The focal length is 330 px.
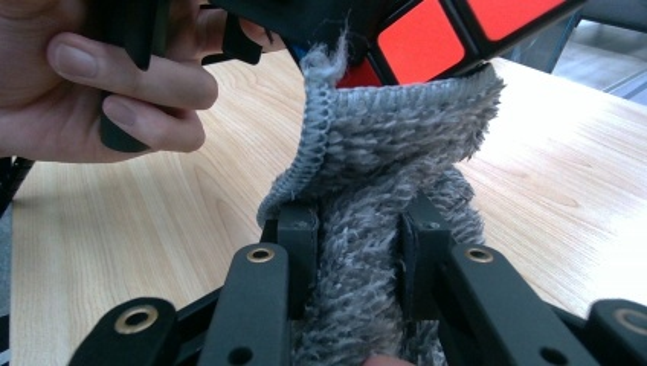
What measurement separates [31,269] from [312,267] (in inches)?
8.50

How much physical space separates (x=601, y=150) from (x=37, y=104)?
42.5cm

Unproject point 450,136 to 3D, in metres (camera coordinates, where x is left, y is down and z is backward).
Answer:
(-0.034, -0.012, -0.089)

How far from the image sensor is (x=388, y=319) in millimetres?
77

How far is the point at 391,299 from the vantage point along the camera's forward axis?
0.078m

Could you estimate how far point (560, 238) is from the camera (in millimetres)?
226

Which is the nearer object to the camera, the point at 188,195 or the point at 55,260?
the point at 55,260

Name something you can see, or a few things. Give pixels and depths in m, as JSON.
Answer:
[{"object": "grey knitted cloth", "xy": [380, 176], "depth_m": 0.084}]

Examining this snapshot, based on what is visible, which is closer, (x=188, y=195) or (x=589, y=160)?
(x=188, y=195)

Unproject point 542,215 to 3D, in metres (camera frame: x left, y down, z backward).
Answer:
(-0.162, 0.024, -0.243)

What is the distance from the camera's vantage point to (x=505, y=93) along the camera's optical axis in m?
0.402

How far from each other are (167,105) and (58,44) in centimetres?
4.3

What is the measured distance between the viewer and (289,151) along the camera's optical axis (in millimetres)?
299

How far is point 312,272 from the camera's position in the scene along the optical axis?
0.253ft

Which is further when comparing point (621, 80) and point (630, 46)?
point (630, 46)

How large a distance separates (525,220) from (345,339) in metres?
0.217

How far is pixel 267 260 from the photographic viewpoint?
0.225 ft

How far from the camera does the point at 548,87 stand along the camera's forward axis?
417 mm
